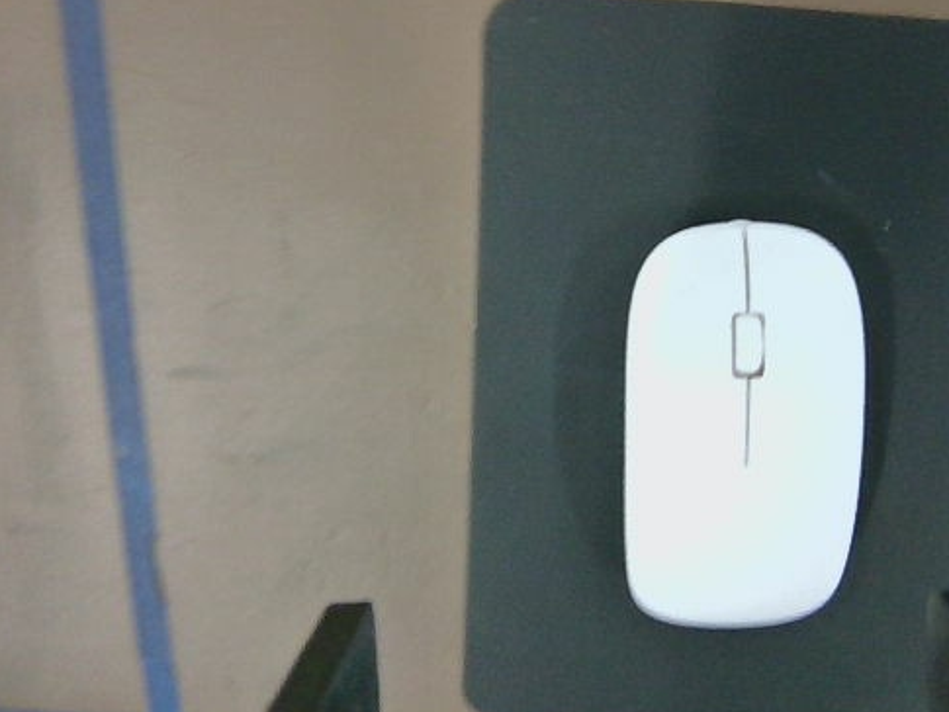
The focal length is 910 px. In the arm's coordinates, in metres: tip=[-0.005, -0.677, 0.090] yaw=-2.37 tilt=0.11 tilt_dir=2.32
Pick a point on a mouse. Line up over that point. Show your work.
Mouse: at (746, 337)
Where the gripper would land: (629, 465)
Error right in the picture ≈ 0.028 m
Error up in the picture ≈ 0.033 m
Picture right, in the arm's axes = (cos(yaw), sin(yaw)) = (cos(-2.37), sin(-2.37)) = (-0.717, -0.697)
Picture up, in the arm's axes = (-sin(yaw), cos(yaw)) = (0.697, -0.717)
Move = error right · picture right + error up · picture up = 0.028 · (-0.717, -0.697) + 0.033 · (0.697, -0.717) = (0.003, -0.043) m
New position = tip + move = (-0.005, -0.677) + (0.003, -0.043) = (-0.002, -0.720) m
Length of the move = √(0.003² + (-0.043)²) = 0.043 m
Already lined up (within 0.02 m)? 0.043 ≥ 0.02, so no
